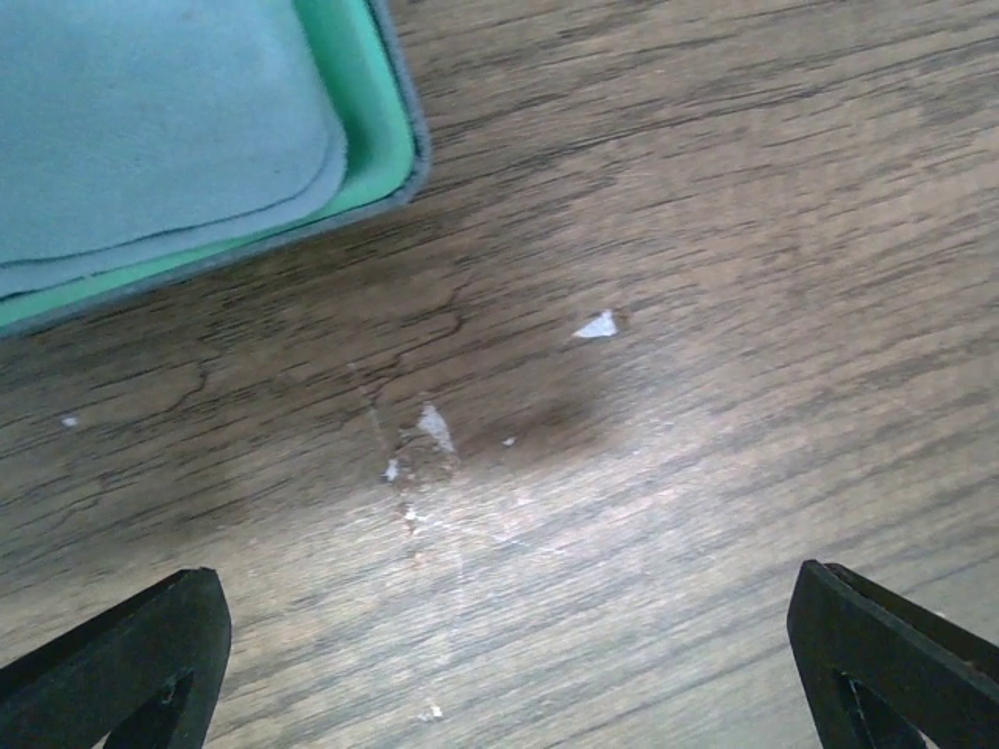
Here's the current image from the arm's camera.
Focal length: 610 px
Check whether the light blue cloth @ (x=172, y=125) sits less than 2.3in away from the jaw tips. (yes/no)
no
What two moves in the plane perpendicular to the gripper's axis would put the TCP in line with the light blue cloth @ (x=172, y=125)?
1.9in to the left and 2.7in up
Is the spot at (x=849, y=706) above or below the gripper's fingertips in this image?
below
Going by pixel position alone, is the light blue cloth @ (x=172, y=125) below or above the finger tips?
above
